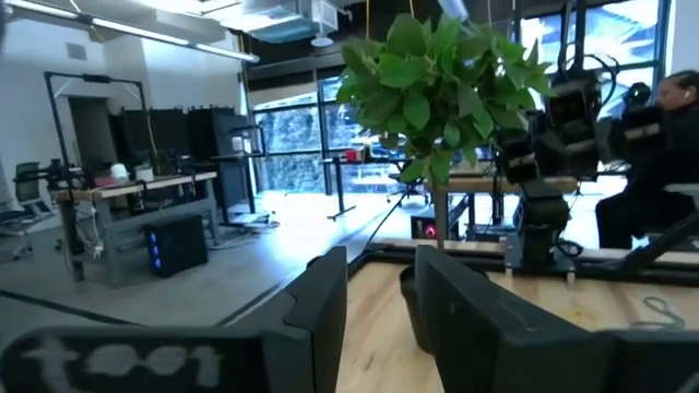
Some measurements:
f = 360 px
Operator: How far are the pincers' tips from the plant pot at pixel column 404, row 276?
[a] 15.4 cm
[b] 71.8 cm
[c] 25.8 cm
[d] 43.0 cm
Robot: [d]
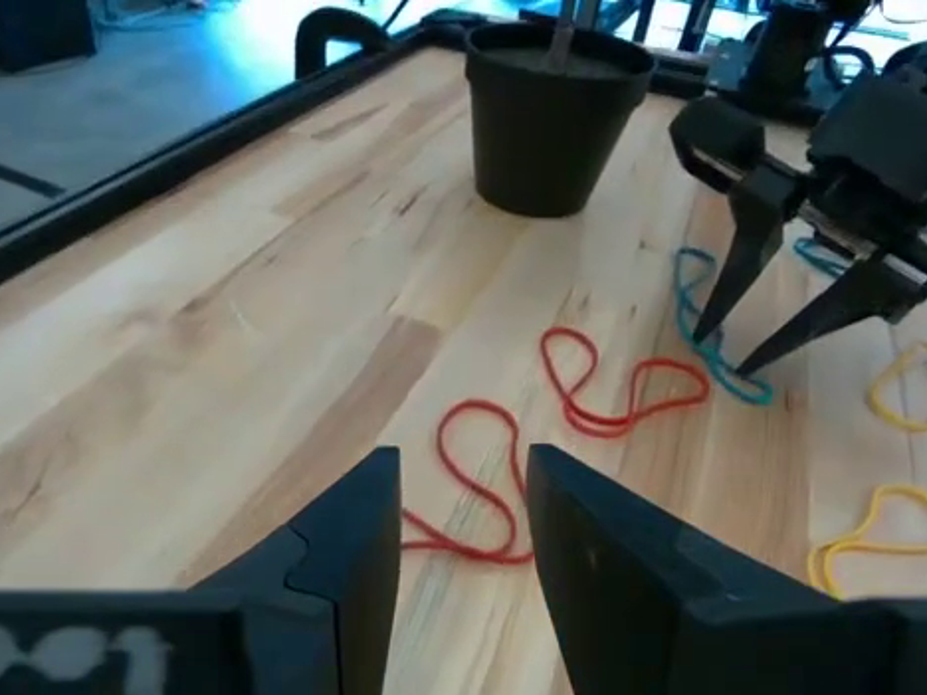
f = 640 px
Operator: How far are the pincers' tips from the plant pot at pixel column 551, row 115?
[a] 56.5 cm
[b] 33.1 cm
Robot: [b]
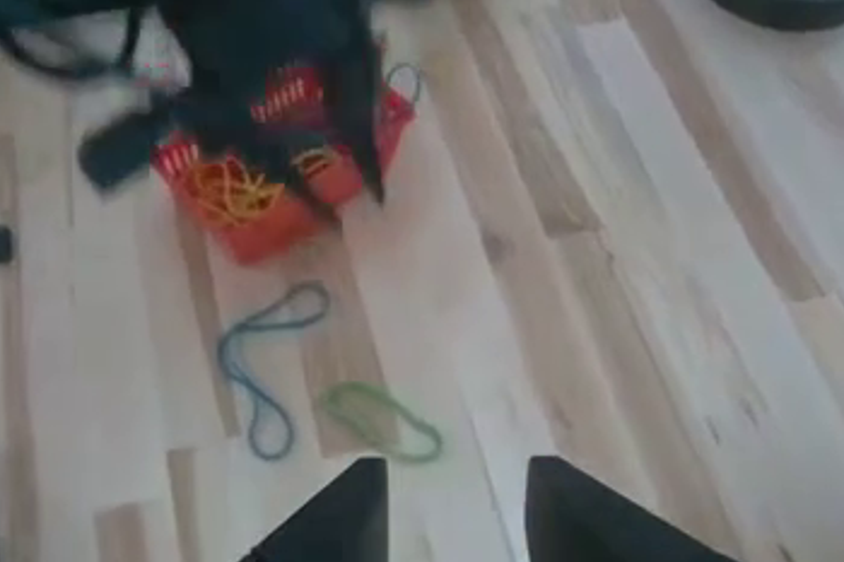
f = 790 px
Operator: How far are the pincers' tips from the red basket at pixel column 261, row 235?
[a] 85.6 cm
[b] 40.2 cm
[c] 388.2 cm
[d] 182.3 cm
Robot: [b]
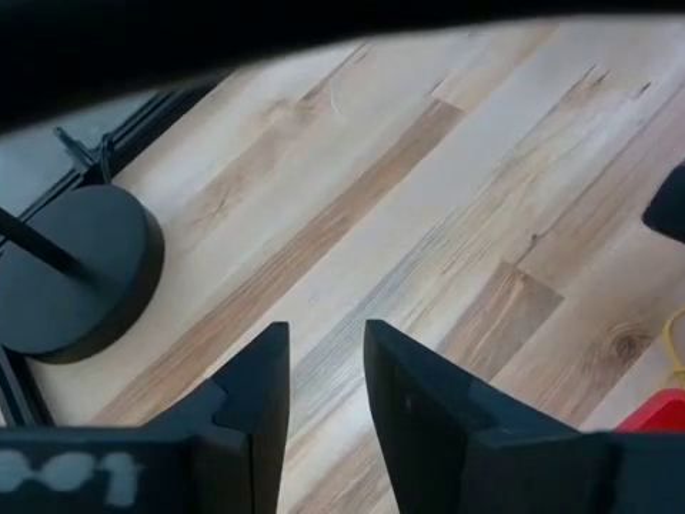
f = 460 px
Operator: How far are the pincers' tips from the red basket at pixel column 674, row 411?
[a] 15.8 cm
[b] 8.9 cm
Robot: [a]
